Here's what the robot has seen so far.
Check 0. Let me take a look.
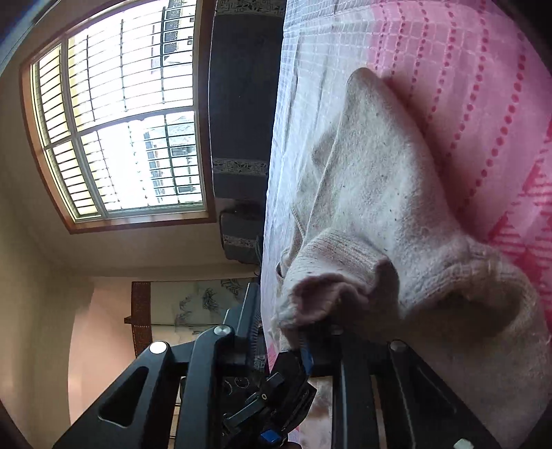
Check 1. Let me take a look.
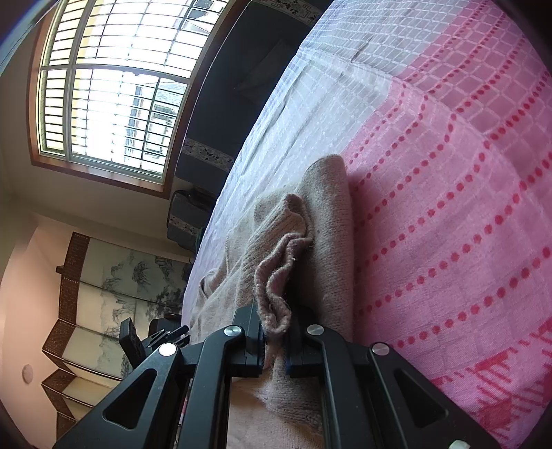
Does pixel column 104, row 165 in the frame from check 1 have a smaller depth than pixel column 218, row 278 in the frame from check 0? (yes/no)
Yes.
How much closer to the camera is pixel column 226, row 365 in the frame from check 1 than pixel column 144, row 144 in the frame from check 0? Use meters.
1.35
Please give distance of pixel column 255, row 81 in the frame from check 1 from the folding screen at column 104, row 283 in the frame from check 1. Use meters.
2.21
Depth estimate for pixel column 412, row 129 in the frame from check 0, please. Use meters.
0.08
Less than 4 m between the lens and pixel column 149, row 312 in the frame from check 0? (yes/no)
Yes.
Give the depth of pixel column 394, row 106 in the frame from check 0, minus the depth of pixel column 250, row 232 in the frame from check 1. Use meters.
-0.13
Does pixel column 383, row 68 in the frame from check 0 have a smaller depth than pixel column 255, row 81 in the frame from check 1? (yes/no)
Yes.
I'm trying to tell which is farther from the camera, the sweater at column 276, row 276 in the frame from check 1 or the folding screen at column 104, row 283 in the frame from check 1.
folding screen
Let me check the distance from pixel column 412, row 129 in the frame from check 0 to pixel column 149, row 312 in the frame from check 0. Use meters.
2.52
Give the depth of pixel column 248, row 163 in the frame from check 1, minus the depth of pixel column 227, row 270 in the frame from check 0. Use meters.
-1.97
